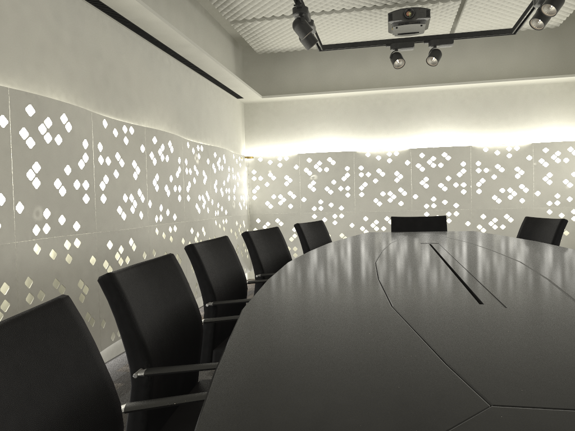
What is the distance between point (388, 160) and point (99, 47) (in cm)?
337

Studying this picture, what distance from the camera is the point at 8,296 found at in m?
2.06

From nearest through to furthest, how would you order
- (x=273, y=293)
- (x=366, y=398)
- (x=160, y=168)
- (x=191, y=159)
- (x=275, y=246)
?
(x=366, y=398), (x=273, y=293), (x=275, y=246), (x=160, y=168), (x=191, y=159)

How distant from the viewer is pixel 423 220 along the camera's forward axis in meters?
3.81

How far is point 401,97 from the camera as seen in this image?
5366 millimetres

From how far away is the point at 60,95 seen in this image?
2.52 m

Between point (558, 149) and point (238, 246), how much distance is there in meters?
3.36

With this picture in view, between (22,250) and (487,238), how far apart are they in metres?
2.37

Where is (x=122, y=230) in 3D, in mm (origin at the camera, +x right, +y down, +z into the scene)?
(-965, 90, 2917)

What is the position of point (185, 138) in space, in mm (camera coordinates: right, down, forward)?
(-806, -603, 3916)

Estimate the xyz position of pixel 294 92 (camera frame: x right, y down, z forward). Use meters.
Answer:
(0.08, -1.38, 5.60)

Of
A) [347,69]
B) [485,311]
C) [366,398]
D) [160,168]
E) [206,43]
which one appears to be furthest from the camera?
[347,69]

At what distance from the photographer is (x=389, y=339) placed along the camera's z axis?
0.88 m

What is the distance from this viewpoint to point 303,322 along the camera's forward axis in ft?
3.34

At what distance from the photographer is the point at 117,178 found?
9.55 feet

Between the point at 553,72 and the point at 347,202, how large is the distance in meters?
2.47

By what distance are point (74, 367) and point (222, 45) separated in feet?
15.3

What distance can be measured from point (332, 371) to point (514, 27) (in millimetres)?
3569

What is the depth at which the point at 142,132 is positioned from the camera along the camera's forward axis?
323 centimetres

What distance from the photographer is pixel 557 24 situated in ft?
15.4

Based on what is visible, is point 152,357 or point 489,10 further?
point 489,10

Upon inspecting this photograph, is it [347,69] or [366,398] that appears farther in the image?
[347,69]
